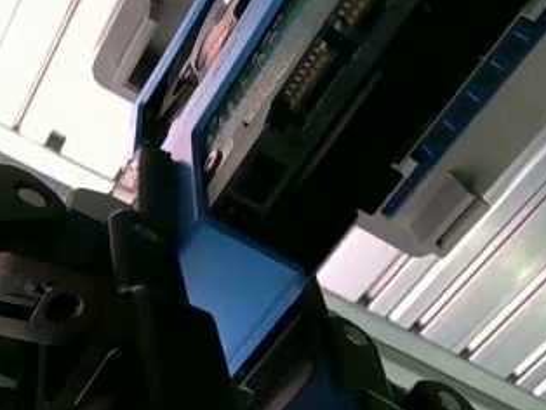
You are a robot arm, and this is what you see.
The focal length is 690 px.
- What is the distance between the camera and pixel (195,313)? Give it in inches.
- Its depth is about 3.7 in.
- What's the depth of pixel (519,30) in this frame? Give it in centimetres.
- Roughly 32.8 cm.
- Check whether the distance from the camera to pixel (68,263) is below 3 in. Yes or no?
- no
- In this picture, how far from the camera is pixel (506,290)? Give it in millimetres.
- 419 mm, roughly.
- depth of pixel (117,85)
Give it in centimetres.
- Roughly 32.5 cm from the viewpoint.
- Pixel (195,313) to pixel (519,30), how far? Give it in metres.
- That's roughly 0.275 m.
